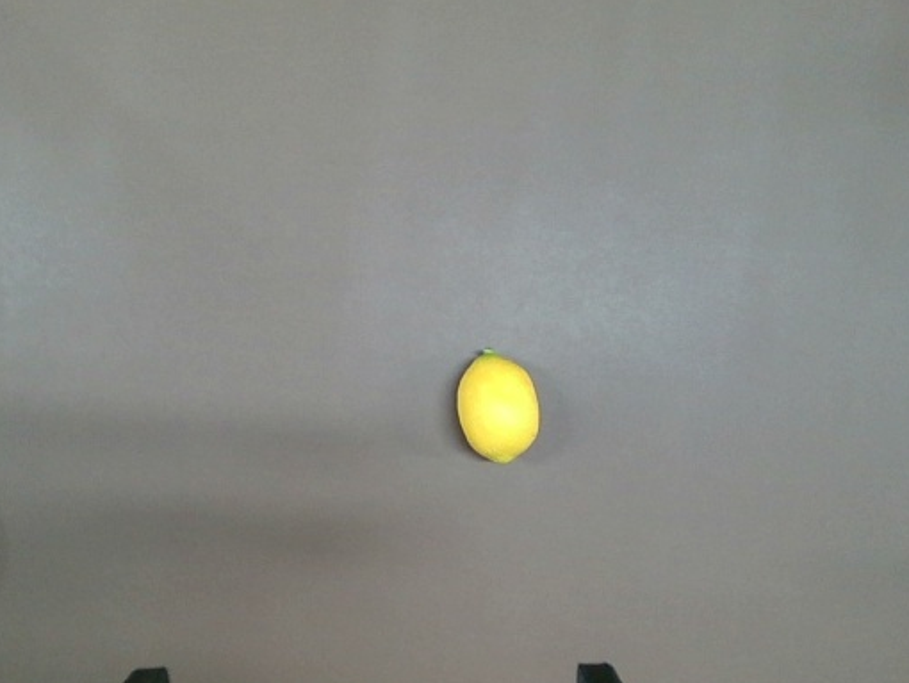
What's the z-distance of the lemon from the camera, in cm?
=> 53.5cm or so.
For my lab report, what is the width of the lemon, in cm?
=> The lemon: about 7.7cm.
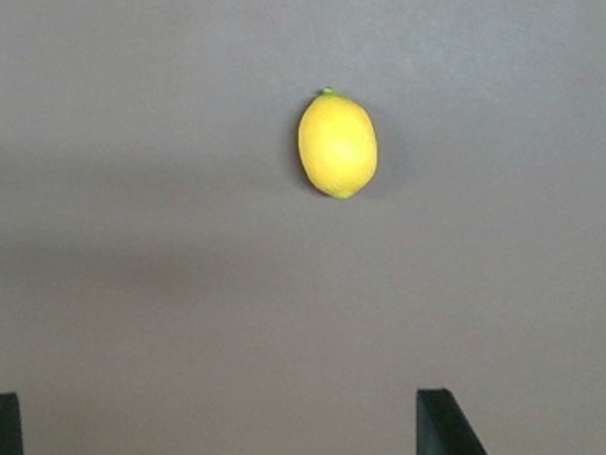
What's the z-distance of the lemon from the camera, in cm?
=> 54.4cm or so.
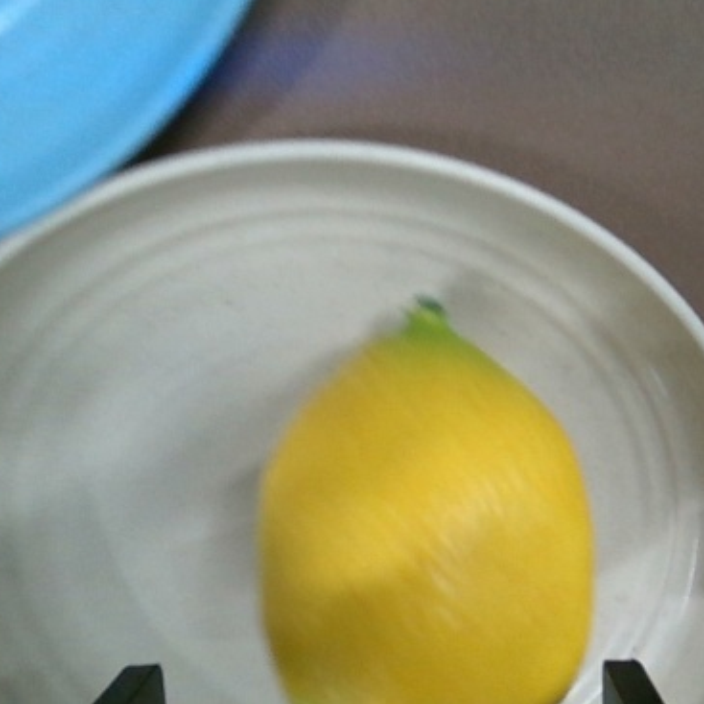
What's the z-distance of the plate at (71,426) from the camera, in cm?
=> 17.8cm or so.
